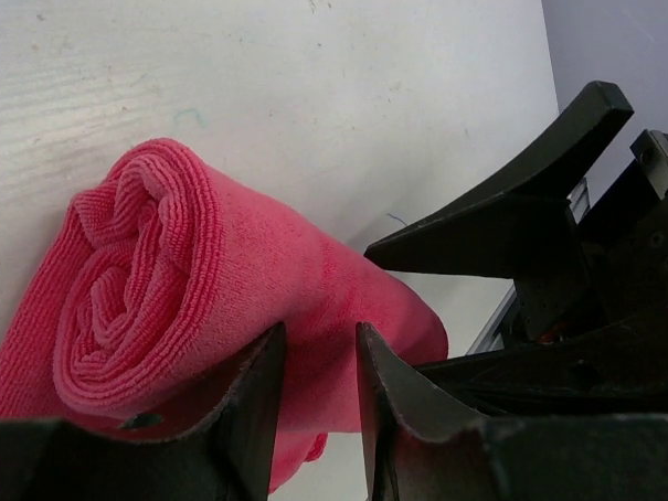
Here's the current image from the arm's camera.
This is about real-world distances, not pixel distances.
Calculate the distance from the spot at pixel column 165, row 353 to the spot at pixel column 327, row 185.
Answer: 149 millimetres or so.
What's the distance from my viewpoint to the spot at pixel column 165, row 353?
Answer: Somewhere near 103 millimetres.
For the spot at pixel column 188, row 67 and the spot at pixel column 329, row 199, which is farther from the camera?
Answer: The farther one is the spot at pixel column 329, row 199.
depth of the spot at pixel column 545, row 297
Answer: I'd estimate 190 millimetres.
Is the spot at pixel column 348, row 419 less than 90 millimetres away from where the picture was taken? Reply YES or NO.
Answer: NO.
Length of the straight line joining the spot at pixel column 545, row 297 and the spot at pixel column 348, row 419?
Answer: Approximately 103 millimetres.
